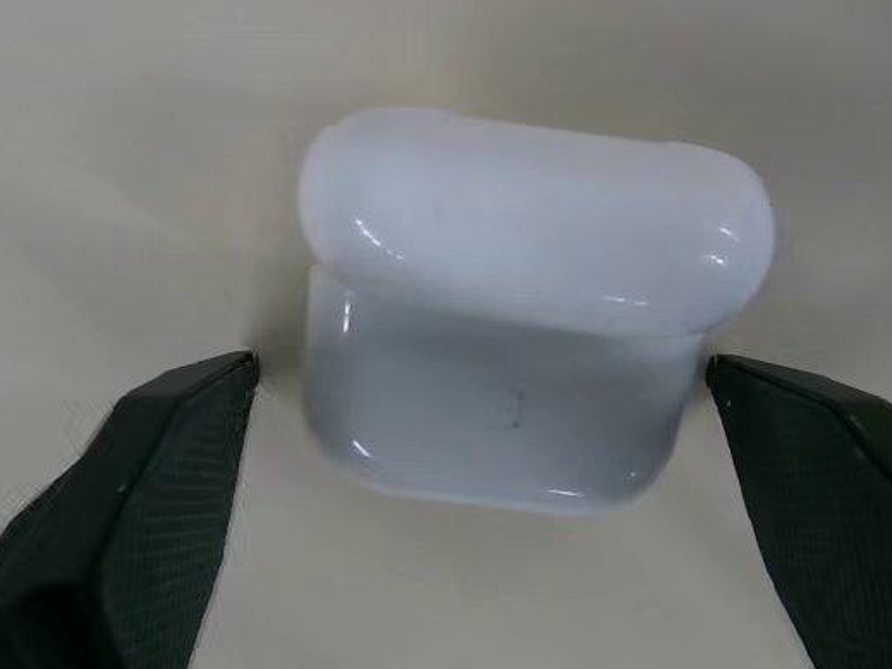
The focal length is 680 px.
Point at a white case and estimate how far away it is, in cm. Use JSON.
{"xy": [521, 310], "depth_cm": 7.3}
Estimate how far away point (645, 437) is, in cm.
8.6
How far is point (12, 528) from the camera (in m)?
0.061
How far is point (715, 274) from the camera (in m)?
0.070
